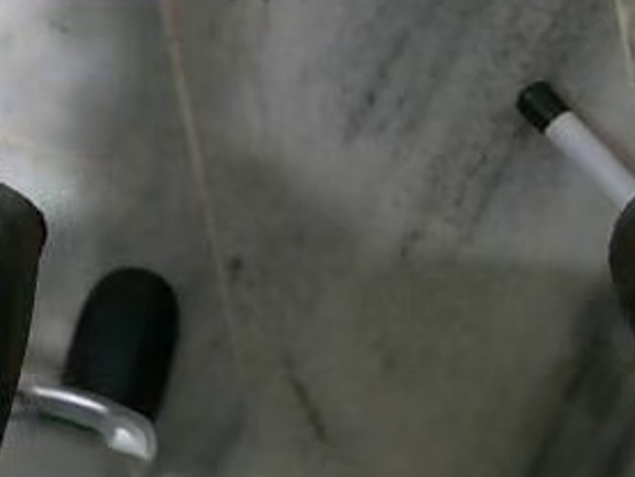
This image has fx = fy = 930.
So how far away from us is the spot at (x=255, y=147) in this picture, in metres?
0.654m
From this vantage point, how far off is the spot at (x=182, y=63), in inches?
25.4in
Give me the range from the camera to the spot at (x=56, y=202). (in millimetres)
638mm
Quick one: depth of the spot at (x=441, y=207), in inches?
26.5in
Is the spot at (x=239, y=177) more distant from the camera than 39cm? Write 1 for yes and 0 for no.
1
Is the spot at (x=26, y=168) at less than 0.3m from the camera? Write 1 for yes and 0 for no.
0
